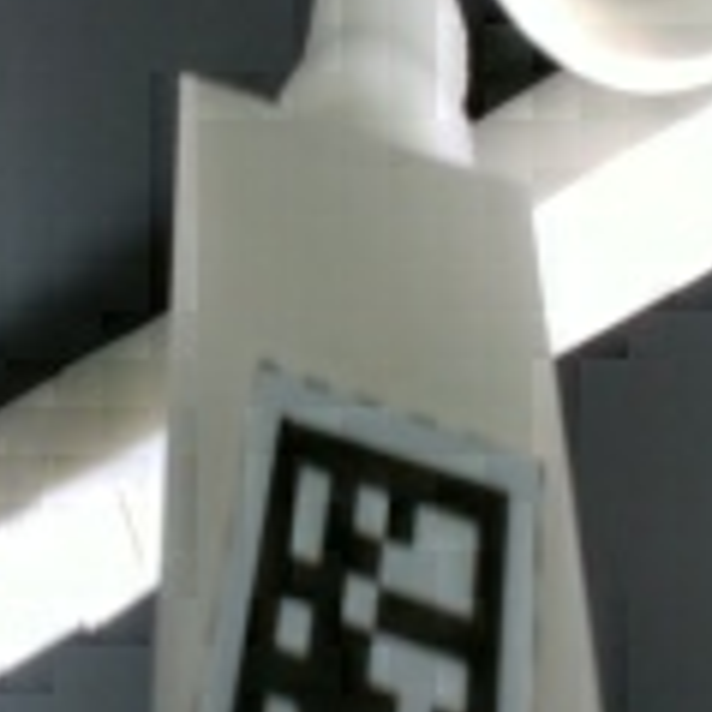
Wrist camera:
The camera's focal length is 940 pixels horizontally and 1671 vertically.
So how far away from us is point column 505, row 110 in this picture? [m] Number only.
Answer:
0.214
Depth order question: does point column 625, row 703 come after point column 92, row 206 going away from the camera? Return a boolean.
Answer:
true
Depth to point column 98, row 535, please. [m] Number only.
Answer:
0.199
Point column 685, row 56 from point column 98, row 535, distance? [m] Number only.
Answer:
0.130
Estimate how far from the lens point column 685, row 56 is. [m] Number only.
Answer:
0.186
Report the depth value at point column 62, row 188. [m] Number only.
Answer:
0.210
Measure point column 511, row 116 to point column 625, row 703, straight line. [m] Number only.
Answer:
0.111
